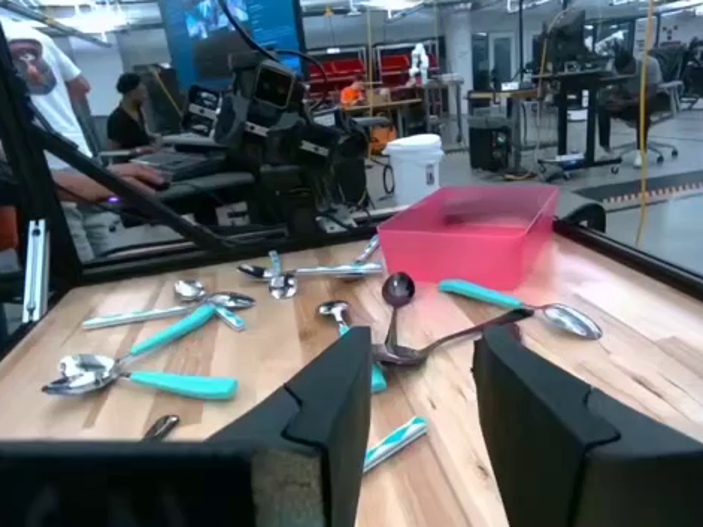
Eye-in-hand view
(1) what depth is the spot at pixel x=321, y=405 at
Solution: 7.0 centimetres
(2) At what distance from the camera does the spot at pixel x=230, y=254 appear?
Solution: 72.1 centimetres
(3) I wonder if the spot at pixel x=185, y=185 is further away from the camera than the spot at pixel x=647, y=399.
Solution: yep
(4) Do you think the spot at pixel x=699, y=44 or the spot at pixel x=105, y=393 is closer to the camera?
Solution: the spot at pixel x=105, y=393
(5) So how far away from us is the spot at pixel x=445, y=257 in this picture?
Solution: 55.7 centimetres
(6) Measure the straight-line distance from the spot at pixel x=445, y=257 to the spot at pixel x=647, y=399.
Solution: 26.0 centimetres
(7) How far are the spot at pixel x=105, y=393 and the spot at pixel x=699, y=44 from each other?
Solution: 536.7 centimetres
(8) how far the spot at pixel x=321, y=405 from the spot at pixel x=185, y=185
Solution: 112.0 centimetres
